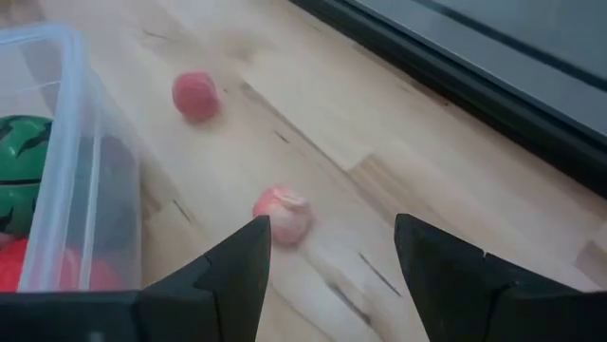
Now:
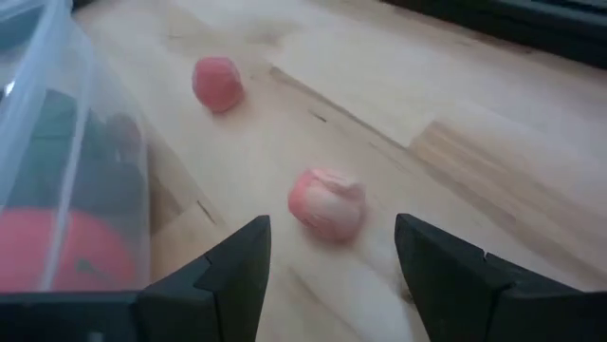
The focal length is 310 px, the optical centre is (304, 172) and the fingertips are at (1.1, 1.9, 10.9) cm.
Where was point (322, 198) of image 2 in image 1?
[279, 212]
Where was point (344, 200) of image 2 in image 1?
[295, 215]
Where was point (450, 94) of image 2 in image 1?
[386, 132]
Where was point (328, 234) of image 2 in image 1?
[281, 239]
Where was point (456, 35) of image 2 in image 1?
[399, 80]
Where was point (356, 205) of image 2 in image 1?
[303, 218]
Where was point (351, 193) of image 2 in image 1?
[300, 210]
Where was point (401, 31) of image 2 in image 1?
[357, 68]
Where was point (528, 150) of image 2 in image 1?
[433, 186]
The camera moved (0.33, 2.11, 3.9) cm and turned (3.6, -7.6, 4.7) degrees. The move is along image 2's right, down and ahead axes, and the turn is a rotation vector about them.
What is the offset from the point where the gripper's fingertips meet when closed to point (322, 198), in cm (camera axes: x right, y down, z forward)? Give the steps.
Match in image 1: (279, 212)
Lens distortion: small
With the camera's turn undone = (279, 212) rotated by (-3.6, 7.6, -4.7) degrees = (324, 232)
Shift in y = 232 − 198 = 34 px
Pixels from centre = 232 − 172 = 60 px
Depth = (focal length × move down − pixels from centre × move ahead) ÷ shift = (310 × 2.11 − 60 × 3.9) ÷ 34 = (654.1 − 234) ÷ 34 = 420.1 ÷ 34 = 12.4 cm
Right of the camera = (x − centre x) × depth ÷ focal length = (322 − 304) × 12.4 ÷ 310 = 0.7 cm
Down from the camera = (y − centre y) × depth ÷ focal length = (198 − 172) × 12.4 ÷ 310 = 1.0 cm
Offset = (right, down, depth) − fingertips = (0.7, 1.0, 12.4) − (1.1, 1.9, 10.9) = (-0.4, -0.9, 1.5) cm
Between the fingers? no
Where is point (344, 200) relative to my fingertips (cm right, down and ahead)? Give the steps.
Match in image 1: (295, 215)
Lens distortion: small
With the camera's turn undone = (295, 215) rotated by (-3.6, 7.6, -4.7) degrees = (341, 234)
Shift in y = 234 − 200 = 34 px
Pixels from centre = 234 − 172 = 62 px
Depth = (focal length × move down − pixels from centre × move ahead) ÷ shift = (310 × 2.11 − 62 × 3.9) ÷ 34 = (654.1 − 241.8) ÷ 34 = 412.3 ÷ 34 = 12.1 cm
Right of the camera = (x − centre x) × depth ÷ focal length = (344 − 304) × 12.1 ÷ 310 = 1.6 cm
Down from the camera = (y − centre y) × depth ÷ focal length = (200 − 172) × 12.1 ÷ 310 = 1.1 cm
Offset = (right, down, depth) − fingertips = (1.6, 1.1, 12.1) − (1.1, 1.9, 10.9) = (0.5, -0.8, 1.2) cm
Between the fingers? maybe
